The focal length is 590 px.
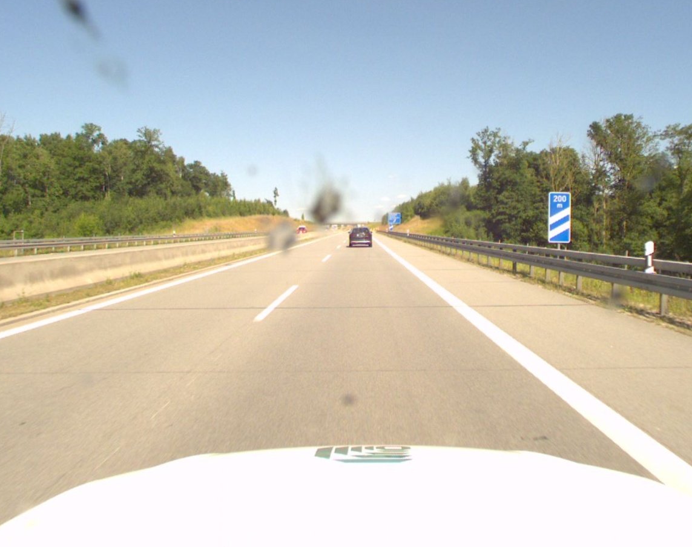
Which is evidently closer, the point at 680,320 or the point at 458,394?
the point at 458,394

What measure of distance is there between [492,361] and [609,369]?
1196 mm

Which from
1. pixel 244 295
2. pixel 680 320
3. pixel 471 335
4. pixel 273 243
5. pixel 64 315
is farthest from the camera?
pixel 273 243

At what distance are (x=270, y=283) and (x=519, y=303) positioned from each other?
7489mm

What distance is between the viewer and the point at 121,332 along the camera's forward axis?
8942 mm

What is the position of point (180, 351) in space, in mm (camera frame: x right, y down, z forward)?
(-2067, 944, 7493)

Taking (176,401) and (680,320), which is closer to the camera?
(176,401)

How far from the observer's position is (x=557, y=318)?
965 cm

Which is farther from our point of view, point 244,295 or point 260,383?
point 244,295

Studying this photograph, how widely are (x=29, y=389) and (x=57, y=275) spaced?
9.18 metres

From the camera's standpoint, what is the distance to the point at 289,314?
10.6 m

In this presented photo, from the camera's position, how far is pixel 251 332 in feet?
29.0

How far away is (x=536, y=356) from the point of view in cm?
694

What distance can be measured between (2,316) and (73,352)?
13.7ft

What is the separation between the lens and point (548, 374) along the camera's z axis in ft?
20.0

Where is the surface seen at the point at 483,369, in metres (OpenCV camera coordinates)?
(1.47, 1.00, 6.37)

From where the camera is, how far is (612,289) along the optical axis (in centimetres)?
1235

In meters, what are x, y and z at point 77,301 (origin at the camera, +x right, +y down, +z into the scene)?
(-5.86, 0.57, 13.00)

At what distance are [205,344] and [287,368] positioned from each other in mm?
1810

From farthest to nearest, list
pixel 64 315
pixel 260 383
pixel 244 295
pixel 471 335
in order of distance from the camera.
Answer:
pixel 244 295 > pixel 64 315 > pixel 471 335 > pixel 260 383

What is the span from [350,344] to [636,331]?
416 cm

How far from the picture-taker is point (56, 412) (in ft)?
16.8

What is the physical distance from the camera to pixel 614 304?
11.3 m
